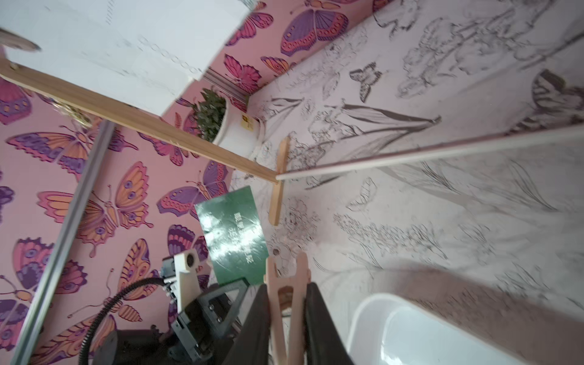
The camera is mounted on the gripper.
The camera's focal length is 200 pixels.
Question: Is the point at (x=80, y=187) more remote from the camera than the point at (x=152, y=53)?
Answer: yes

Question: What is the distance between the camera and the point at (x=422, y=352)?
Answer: Around 24.9 cm.

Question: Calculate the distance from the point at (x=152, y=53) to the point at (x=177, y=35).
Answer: It comes to 4.0 cm.

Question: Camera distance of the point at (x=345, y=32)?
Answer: Its depth is about 54.2 cm.

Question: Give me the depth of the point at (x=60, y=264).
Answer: Somewhere near 51.3 cm.

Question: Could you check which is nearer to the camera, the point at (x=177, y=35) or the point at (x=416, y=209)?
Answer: Closer: the point at (x=177, y=35)

